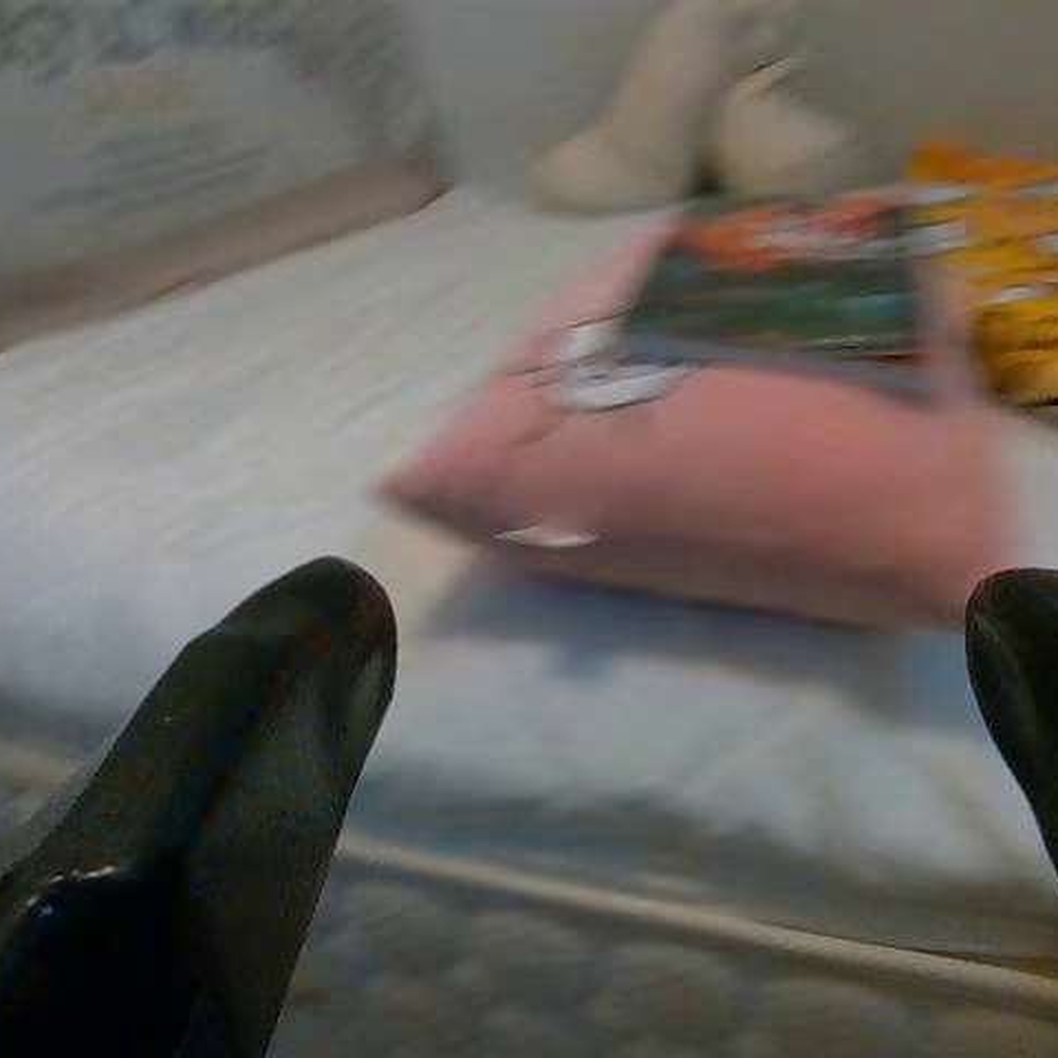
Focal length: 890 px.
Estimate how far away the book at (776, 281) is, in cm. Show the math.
Physical size ~ 14.7 cm
Edge pixels: (653, 267), (920, 298)
Apparent size = sqrt((920 - 653)**2 + (298 - 267)**2) = 269 px
Depth = focal length * physical size / apparent size = 890 * 14.7 / 269 = 48.6 cm
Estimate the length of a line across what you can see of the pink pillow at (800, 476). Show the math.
Physical size ~ 26.0 cm
Edge pixels: (505, 368), (1001, 551)
Apparent size = sqrt((1001 - 505)**2 + (551 - 368)**2) = 529 px
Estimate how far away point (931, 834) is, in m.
0.371
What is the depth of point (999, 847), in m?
0.363
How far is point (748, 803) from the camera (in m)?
0.388
